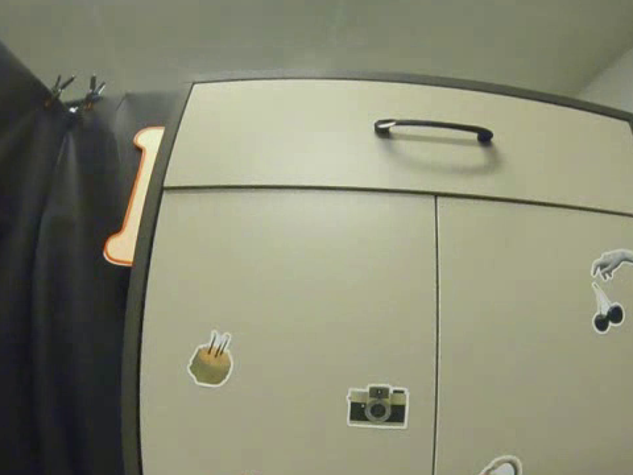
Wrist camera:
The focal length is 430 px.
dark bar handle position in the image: (387, 127)
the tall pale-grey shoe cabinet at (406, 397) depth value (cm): 29.2
